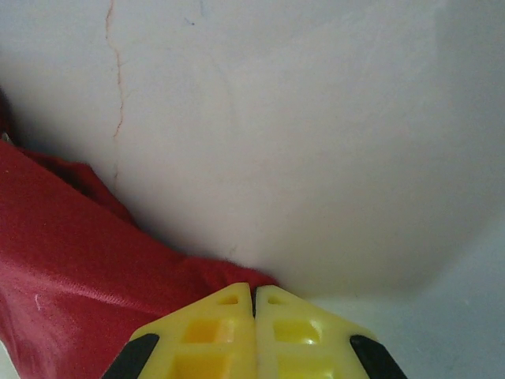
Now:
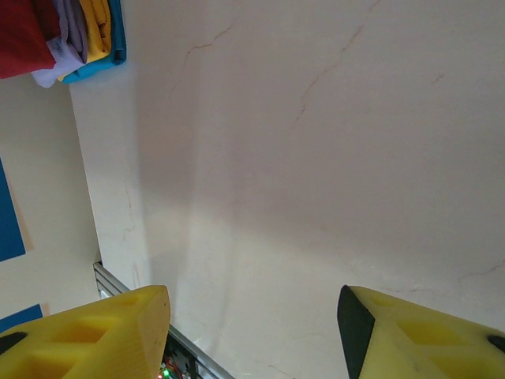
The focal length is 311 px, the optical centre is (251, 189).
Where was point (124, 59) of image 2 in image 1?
out of view
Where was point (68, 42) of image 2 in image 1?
out of view
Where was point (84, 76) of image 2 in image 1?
out of view
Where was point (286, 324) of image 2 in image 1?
out of view
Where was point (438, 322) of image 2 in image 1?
on the gripper
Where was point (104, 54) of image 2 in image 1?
out of view
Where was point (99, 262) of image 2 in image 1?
out of view
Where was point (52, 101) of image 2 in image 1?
out of view
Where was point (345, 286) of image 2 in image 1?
on the gripper
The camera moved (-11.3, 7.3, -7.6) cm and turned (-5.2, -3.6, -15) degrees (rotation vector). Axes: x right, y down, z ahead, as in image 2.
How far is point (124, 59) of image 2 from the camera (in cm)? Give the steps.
In image 1: out of view, so can't triangulate
Depth by eye ≈ 41.8 cm
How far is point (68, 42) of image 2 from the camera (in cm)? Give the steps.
In image 1: out of view, so can't triangulate
Depth by eye ≈ 38.1 cm
